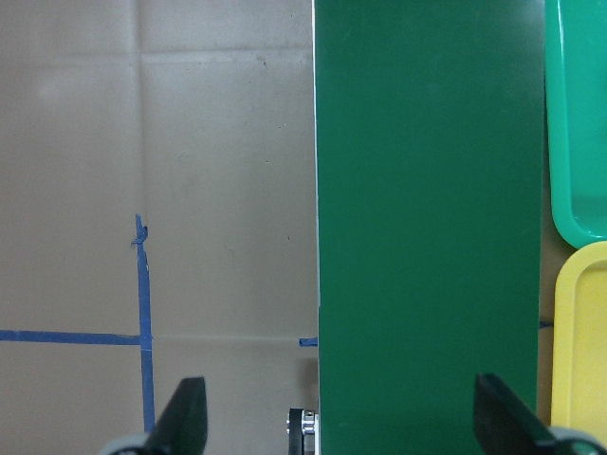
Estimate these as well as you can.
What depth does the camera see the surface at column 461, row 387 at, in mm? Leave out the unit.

303

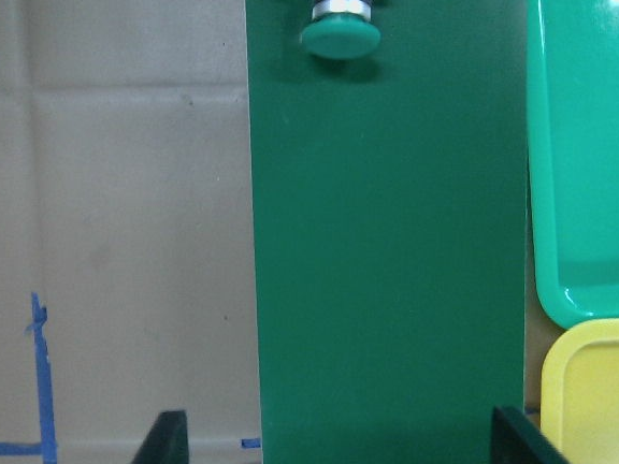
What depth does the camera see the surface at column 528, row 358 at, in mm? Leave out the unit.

342

